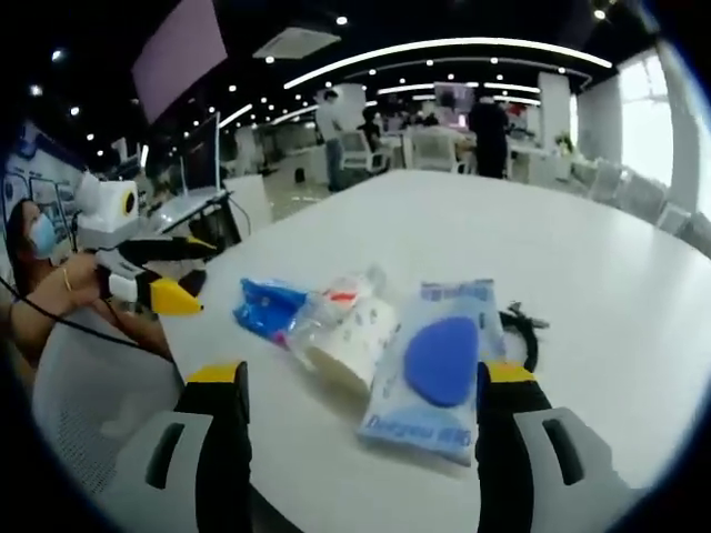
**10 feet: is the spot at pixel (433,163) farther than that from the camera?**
No.

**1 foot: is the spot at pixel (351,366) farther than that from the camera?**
No.

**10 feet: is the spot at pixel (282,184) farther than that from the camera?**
Yes.

